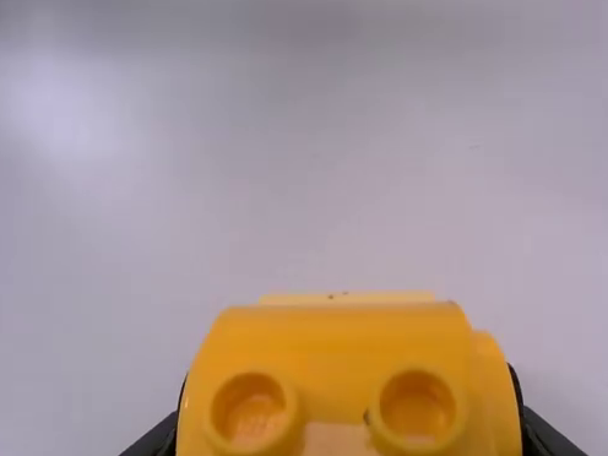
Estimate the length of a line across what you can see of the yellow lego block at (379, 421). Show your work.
Real size ≈ 5.2 cm
Edges: (179, 421), (517, 421)
Size in the image = 517 − 179 = 338 px
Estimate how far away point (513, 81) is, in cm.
20.3
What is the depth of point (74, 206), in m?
0.164
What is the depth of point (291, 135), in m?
0.185
